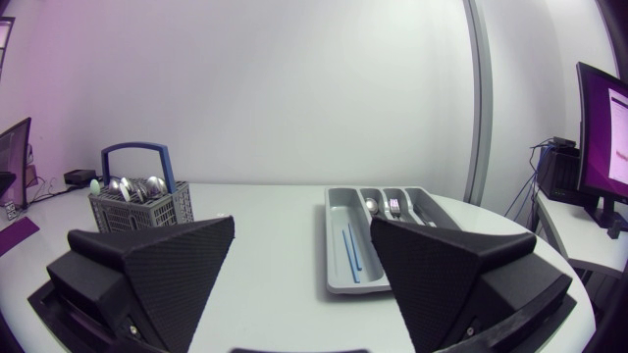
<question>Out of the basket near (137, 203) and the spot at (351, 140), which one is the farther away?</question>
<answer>The spot at (351, 140) is deeper.</answer>
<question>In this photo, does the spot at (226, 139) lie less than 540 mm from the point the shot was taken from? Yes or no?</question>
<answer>No.</answer>
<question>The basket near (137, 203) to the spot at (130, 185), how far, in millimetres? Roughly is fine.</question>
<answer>Just about 67 mm.</answer>
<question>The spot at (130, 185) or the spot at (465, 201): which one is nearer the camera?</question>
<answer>The spot at (130, 185).</answer>
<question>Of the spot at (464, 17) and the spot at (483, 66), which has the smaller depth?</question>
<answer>I'd say the spot at (483, 66).</answer>
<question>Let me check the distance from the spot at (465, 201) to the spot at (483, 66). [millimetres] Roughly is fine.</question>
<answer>Roughly 456 mm.</answer>
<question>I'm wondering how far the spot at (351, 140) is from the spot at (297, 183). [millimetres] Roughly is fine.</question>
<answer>roughly 254 mm</answer>
